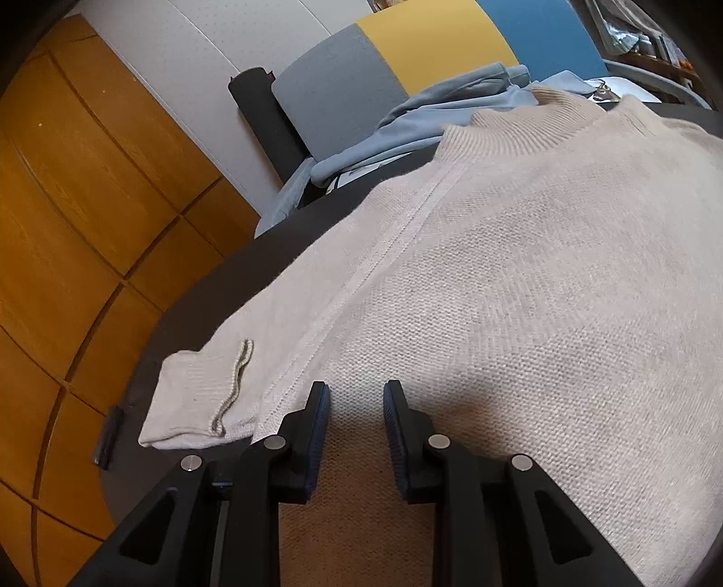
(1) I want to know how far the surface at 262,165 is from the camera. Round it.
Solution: roughly 1.10 m
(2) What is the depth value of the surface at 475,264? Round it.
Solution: roughly 0.14 m
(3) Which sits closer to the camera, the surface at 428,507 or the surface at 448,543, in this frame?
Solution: the surface at 448,543
